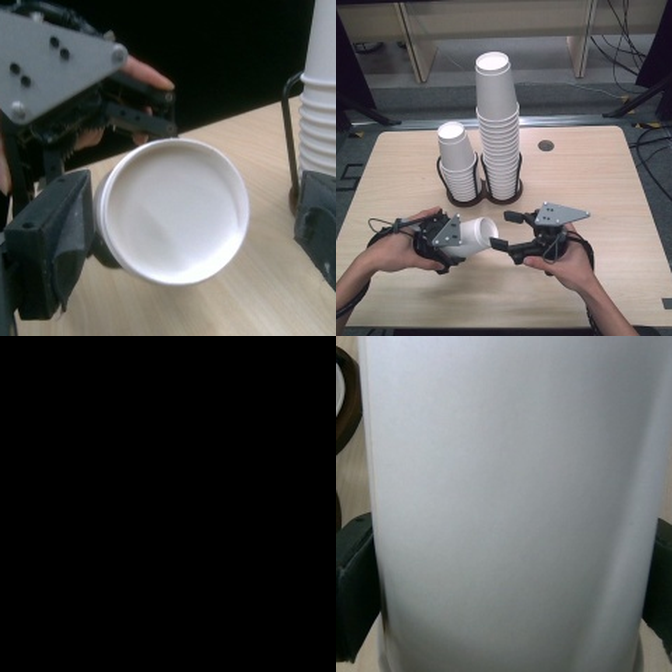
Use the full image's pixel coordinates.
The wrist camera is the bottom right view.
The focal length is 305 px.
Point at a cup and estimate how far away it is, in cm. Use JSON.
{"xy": [517, 476], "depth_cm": 5.8}
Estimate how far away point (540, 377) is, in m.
0.05
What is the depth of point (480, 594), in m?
0.07
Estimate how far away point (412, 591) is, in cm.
6.9
